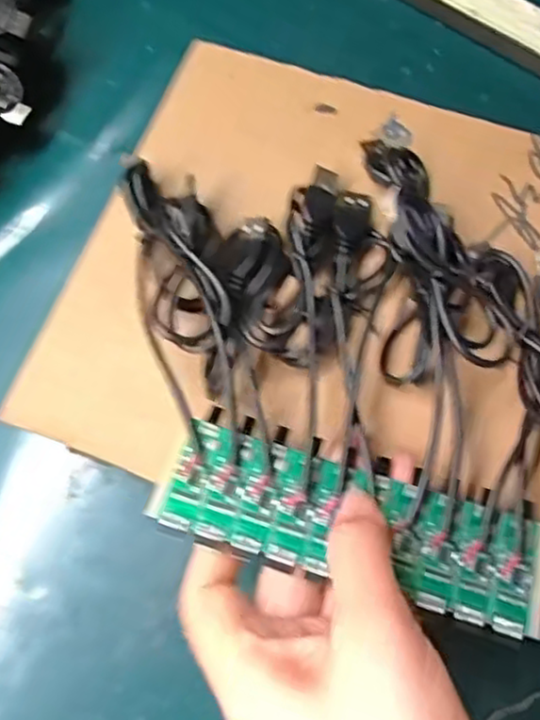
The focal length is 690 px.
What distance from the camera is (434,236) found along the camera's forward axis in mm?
274

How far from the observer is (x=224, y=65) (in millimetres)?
342

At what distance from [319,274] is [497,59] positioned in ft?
0.608

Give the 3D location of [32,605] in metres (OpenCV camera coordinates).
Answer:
(-0.097, 0.099, 0.320)

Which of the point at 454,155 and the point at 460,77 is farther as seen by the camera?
the point at 460,77

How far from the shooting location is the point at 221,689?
0.744 ft

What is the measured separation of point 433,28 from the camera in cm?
37.5

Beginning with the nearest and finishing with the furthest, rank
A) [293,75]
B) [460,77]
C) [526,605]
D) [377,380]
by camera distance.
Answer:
[526,605], [377,380], [293,75], [460,77]

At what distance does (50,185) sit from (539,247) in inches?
9.94

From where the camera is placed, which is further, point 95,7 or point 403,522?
point 95,7

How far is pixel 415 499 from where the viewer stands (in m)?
0.266

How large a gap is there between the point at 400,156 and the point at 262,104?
0.258 ft

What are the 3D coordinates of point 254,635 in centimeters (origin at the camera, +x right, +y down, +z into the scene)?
(-0.3, 8.3, 23.1)

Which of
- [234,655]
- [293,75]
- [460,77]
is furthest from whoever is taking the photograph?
[460,77]

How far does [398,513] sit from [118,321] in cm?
14.1

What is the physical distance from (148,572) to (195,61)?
24.4 cm

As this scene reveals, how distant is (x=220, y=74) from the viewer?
341mm

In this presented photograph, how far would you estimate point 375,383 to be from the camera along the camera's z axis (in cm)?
29.4

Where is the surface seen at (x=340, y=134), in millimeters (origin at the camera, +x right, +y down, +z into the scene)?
(35, -111, 327)

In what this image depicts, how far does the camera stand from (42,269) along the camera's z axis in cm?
36.0

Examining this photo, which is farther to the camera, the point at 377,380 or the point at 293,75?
the point at 293,75

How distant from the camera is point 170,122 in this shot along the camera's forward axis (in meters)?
0.346

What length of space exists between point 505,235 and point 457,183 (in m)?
0.034
